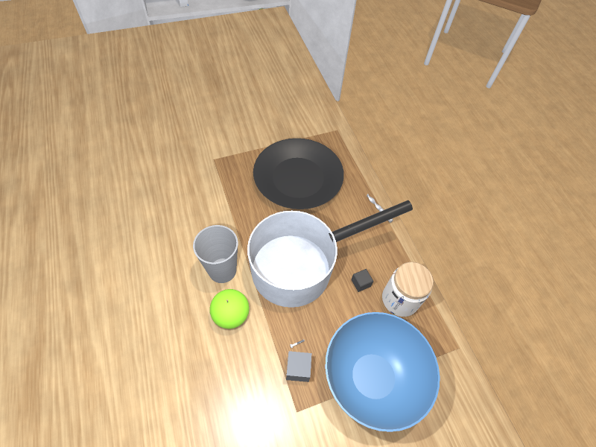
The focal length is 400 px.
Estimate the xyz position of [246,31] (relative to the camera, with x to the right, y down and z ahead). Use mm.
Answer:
(-164, -608, 1275)

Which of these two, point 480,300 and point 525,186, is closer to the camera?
point 480,300

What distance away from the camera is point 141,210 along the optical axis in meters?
0.91

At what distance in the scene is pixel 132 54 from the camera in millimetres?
1192

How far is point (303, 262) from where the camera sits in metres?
0.85

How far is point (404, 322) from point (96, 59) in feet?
3.65

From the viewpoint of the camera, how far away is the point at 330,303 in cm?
80.7

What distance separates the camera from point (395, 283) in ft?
2.40

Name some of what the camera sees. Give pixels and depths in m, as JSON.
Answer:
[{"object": "bowl", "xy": [382, 372], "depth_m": 0.737}, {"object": "block", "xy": [362, 280], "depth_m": 0.803}, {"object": "pot", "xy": [301, 253], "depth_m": 0.859}]

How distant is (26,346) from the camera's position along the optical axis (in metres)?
0.74

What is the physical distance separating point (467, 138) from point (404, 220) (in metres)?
0.65

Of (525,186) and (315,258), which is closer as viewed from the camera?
(315,258)

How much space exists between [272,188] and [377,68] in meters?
1.73

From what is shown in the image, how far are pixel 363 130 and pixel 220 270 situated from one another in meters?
1.53

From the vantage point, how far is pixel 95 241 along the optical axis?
2.819 ft

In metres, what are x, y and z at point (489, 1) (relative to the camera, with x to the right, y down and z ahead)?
(0.943, -1.094, 1.979)

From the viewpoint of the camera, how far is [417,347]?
72.2 cm

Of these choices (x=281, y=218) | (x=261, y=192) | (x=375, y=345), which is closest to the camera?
(x=375, y=345)
